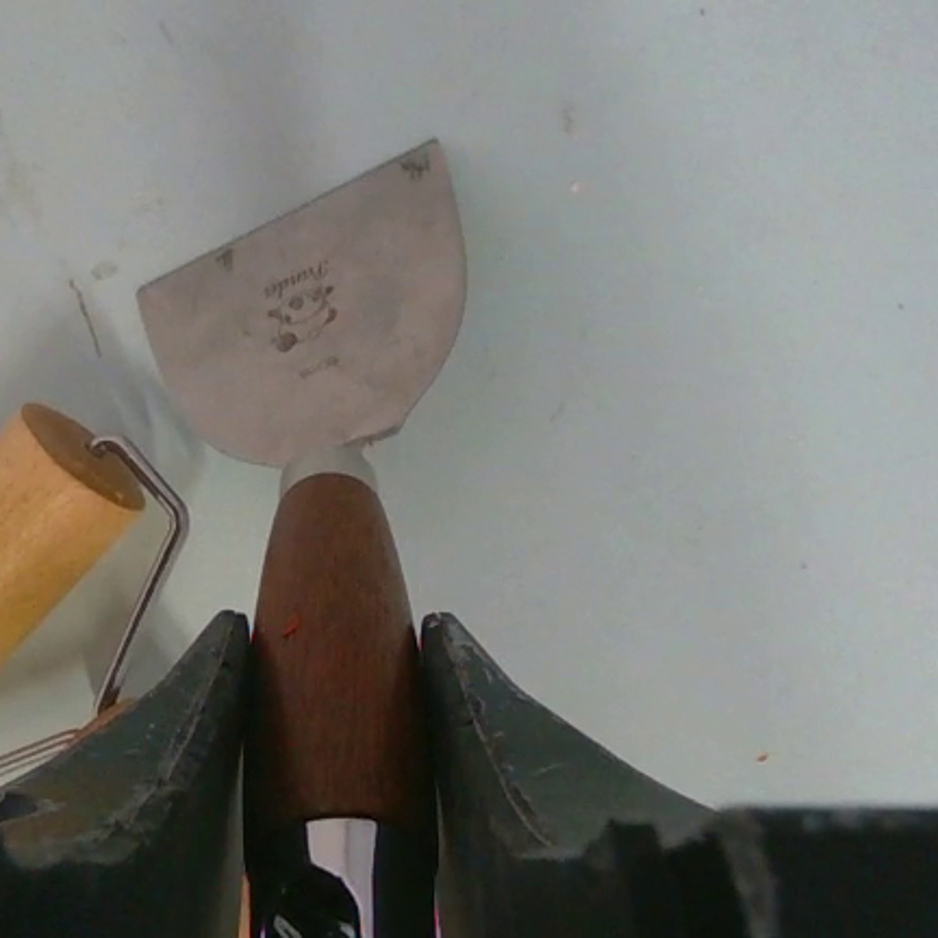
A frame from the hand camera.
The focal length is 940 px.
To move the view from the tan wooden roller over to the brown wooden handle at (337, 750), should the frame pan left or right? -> right
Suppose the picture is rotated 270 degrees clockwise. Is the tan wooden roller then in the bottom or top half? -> bottom
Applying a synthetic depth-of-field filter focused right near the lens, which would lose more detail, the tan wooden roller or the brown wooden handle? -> the tan wooden roller
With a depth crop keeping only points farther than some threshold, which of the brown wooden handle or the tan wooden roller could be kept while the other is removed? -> the tan wooden roller
